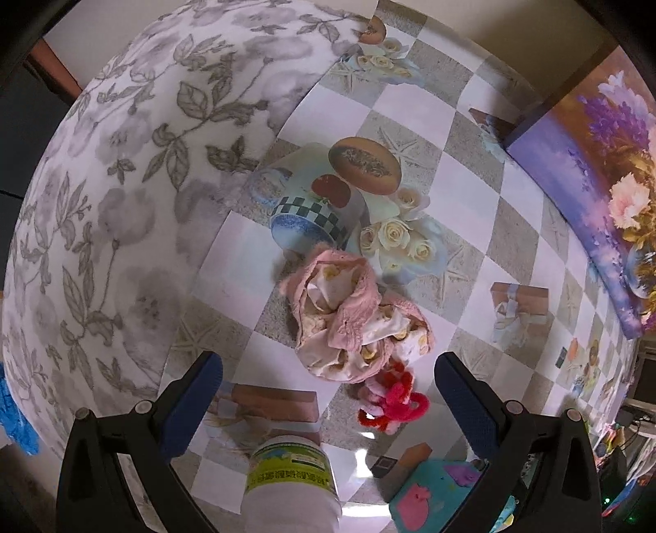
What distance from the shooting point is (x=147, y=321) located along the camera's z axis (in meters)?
0.14

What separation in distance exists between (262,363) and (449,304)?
139 millimetres

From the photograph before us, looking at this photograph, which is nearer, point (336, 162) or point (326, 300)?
point (326, 300)

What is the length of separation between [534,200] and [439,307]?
0.550ft

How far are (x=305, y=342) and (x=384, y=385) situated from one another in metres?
0.06

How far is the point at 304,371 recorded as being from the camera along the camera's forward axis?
0.16 m

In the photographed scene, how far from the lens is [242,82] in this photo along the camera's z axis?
5.92 inches

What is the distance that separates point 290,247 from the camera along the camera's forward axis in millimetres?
157

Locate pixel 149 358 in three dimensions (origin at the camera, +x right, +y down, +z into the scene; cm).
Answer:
(-13.0, 5.6, 14.4)

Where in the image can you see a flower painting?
(595, 197)

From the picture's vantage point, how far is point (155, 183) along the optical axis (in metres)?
0.14

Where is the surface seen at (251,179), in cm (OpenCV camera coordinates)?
(-5.1, -6.8, 15.3)

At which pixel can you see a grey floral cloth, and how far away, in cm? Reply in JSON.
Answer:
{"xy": [123, 184], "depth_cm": 14.0}

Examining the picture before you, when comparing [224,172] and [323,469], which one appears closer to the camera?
[323,469]

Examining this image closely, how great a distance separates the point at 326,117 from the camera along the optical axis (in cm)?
15.9

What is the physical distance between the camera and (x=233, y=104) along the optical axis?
150mm

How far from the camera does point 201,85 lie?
146 millimetres

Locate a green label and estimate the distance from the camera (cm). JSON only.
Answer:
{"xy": [293, 472], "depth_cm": 11.1}

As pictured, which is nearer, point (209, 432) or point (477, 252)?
point (209, 432)

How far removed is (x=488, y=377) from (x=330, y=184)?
204 mm
